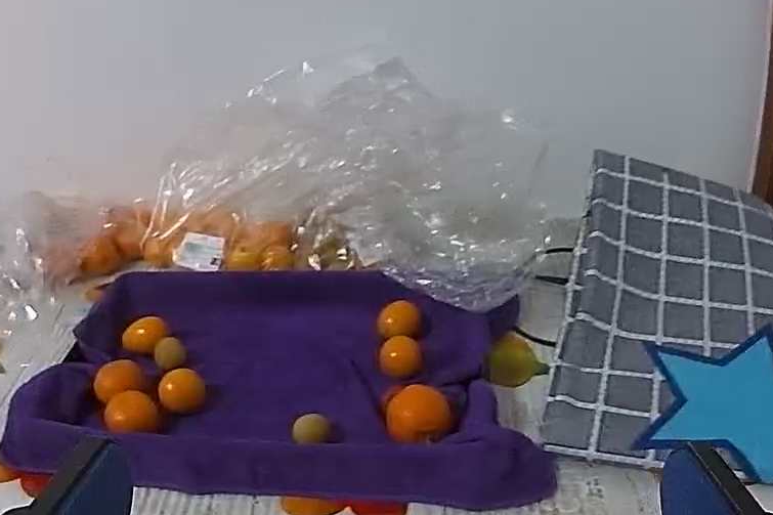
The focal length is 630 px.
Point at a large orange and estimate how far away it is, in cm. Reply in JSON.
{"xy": [416, 418], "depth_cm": 39.7}
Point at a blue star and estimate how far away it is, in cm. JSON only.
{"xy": [740, 404], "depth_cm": 39.4}
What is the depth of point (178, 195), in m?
0.642
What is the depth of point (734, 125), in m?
0.663
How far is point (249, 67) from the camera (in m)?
0.646
